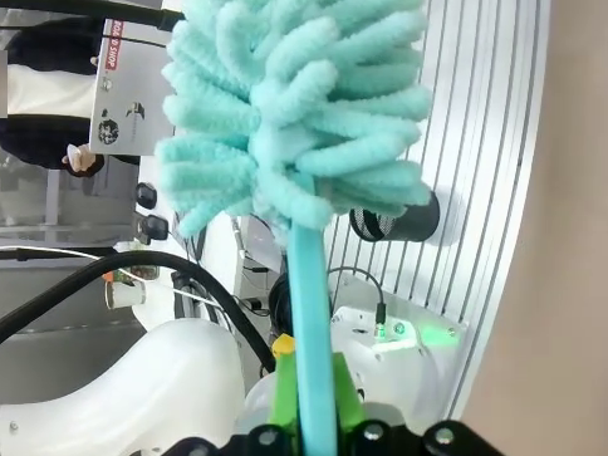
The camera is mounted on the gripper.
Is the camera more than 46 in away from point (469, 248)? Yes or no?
No.
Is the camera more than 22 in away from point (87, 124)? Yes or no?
Yes.
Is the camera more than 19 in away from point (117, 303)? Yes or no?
Yes.
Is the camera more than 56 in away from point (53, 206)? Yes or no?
Yes.
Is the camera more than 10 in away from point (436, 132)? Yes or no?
Yes.
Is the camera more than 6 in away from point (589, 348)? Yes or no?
Yes.
